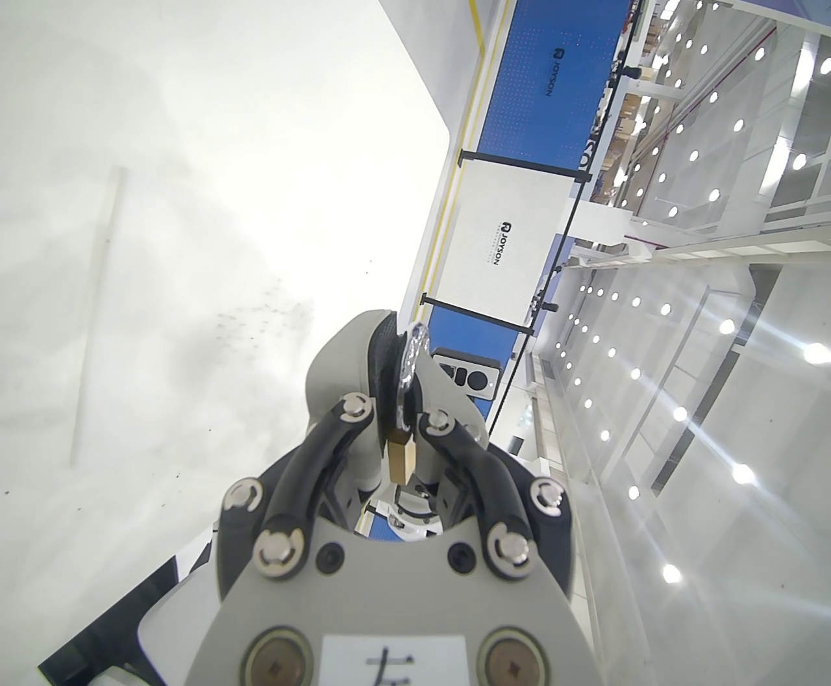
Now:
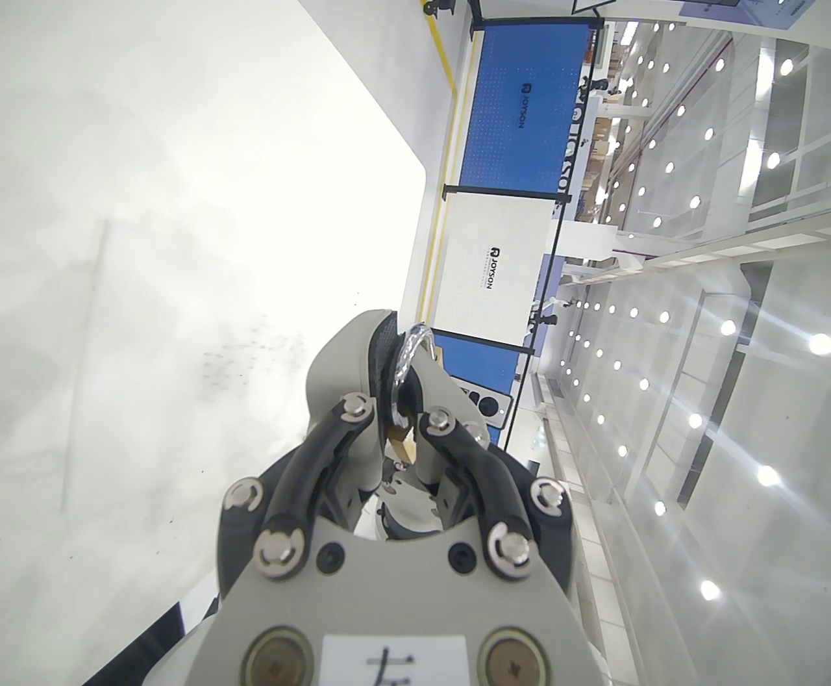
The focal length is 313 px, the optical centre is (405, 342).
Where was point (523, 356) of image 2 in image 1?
[522, 335]
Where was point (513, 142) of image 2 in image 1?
[538, 110]
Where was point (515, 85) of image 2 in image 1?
[547, 49]
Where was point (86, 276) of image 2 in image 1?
[99, 226]
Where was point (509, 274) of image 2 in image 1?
[518, 251]
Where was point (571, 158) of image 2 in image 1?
[597, 136]
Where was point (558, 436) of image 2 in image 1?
[544, 415]
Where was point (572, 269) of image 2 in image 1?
[580, 252]
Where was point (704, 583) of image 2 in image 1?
[666, 567]
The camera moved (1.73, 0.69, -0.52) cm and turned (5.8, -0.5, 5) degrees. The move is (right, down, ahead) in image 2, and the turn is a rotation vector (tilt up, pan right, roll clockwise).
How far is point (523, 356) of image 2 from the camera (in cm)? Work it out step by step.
In image 1: (522, 335)
Lens distortion: small
With the camera's turn undone = (522, 335) rotated by (-5.8, 0.5, -5) degrees = (526, 356)
Shift in x = 526 - 523 = 3 px, too small to triangulate
Depth ~ 315.2 cm
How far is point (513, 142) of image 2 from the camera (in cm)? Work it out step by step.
In image 1: (538, 110)
Lens distortion: too large to triangulate
Depth ~ 275.8 cm
